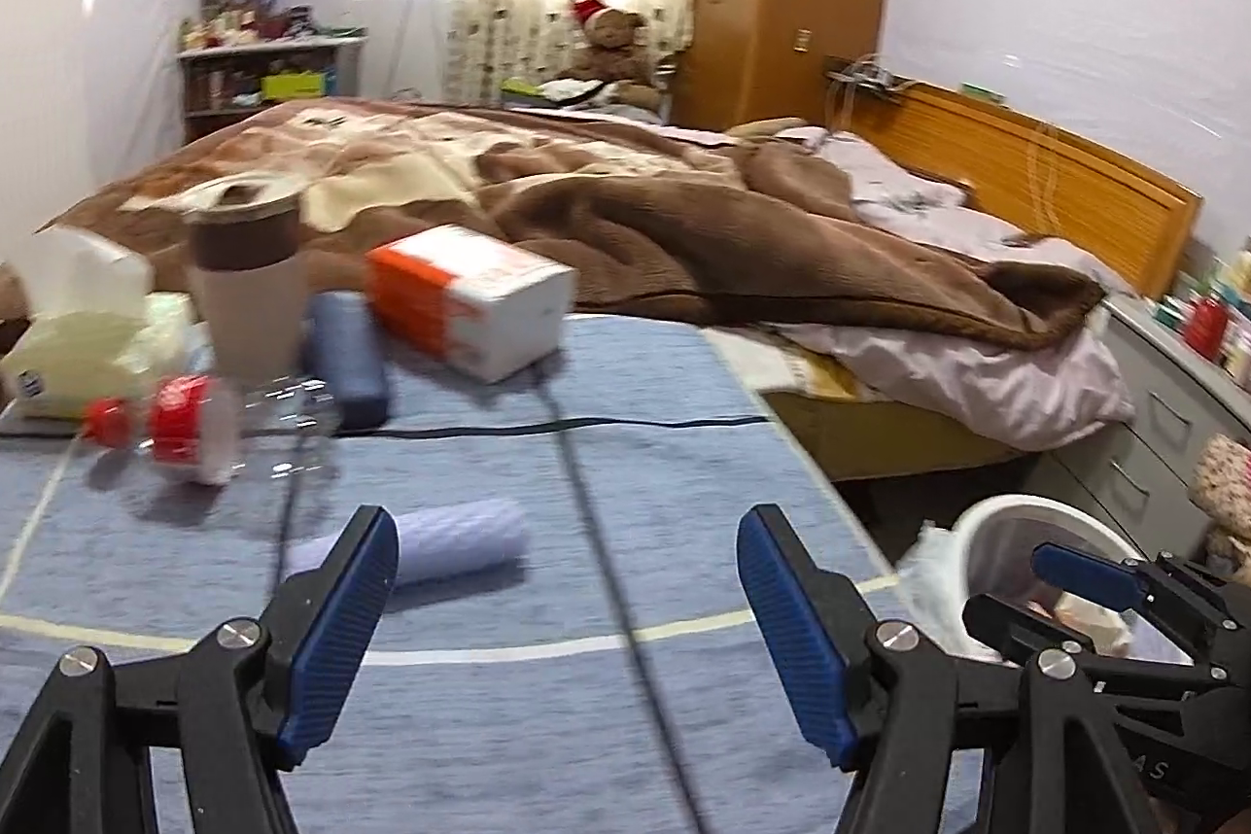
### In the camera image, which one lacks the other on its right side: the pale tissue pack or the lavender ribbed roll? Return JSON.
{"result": "the lavender ribbed roll"}

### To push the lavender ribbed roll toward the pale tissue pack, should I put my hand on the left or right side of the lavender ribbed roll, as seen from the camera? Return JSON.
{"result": "right"}

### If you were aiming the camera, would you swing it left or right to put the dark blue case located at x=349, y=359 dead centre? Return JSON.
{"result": "left"}

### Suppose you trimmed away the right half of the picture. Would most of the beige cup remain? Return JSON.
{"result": "yes"}

